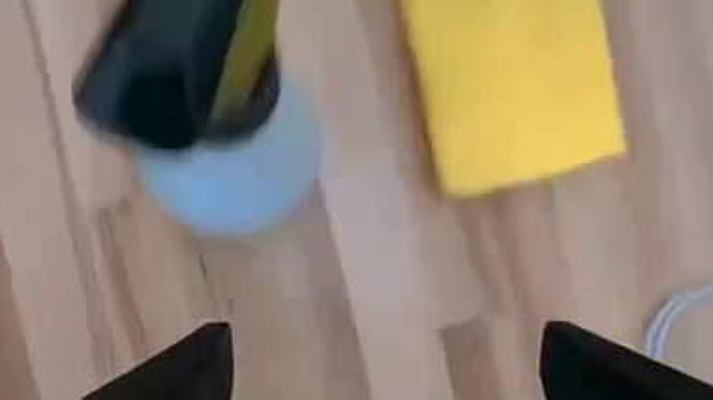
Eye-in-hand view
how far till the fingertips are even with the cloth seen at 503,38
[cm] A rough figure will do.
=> 26 cm.
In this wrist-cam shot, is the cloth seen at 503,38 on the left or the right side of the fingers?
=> Right.
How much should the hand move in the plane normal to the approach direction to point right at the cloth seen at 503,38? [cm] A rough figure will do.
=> Right by 8 cm / up by 5 cm.
